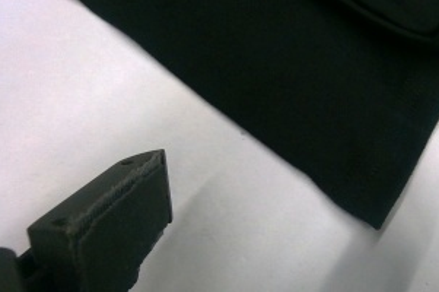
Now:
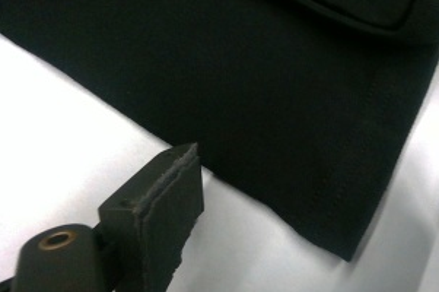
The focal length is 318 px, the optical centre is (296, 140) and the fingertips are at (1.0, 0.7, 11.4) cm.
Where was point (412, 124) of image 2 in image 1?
[436, 122]
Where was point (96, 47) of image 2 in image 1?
[163, 21]
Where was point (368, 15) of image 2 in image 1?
[406, 22]
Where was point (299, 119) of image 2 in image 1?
[339, 105]
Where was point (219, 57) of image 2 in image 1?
[270, 44]
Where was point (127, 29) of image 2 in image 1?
[190, 10]
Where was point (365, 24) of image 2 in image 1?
[403, 29]
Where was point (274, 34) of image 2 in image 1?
[320, 29]
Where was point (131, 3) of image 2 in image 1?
out of view
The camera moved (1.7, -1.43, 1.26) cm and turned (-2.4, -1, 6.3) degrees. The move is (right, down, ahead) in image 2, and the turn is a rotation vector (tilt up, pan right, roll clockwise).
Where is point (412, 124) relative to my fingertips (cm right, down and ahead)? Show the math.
In image 1: (436, 122)
Lens distortion: small
Corrected for the turn = (436, 122) rotated by (2.4, 1, -6.3) degrees = (440, 93)
Disparity in y = 93 − 124 = -31 px
Pixels from centre = 93 − 140 = -47 px
Depth = (focal length × move down − pixels from centre × move ahead) / disparity = (318 × (-1.43) − (-47) × 1.26) / (-31) = (-454.74 − (-59.22)) / (-31) = -395.52 / (-31) = 12.8 cm
Right of the camera = (x − centre x) × depth / focal length = (412 − 296) × 12.8 / 318 = 4.7 cm
Down from the camera = (y − centre y) × depth / focal length = (124 − 140) × 12.8 / 318 = -0.6 cm
Offset = (right, down, depth) − fingertips = (4.7, -0.6, 12.8) − (1.0, 0.7, 11.4) = (3.7, -1.3, 1.4) cm
Between the fingers? no
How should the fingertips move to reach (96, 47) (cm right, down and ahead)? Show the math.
In image 1: (163, 21)
Lens distortion: small
Corrected for the turn = (163, 21) rotated by (2.4, 1, -6.3) degrees = (154, 22)
Disparity in x = 154 − 96 = 58 px
Pixels from centre = 154 − 296 = -142 px
Depth = (focal length × move right − pixels from centre × move ahead) / disparity = (318 × 1.7 − (-142) × 1.26) / 58 = (540.6 − (-178.92)) / 58 = 719.52 / 58 = 12.4 cm
Right of the camera = (x − centre x) × depth / focal length = (96 − 296) × 12.4 / 318 = -7.8 cm
Down from the camera = (y − centre y) × depth / focal length = (47 − 140) × 12.4 / 318 = -3.6 cm
Offset = (right, down, depth) − fingertips = (-7.8, -3.6, 12.4) − (1.0, 0.7, 11.4) = (-8.8, -4.3, 1.0) cm
Between the fingers? no
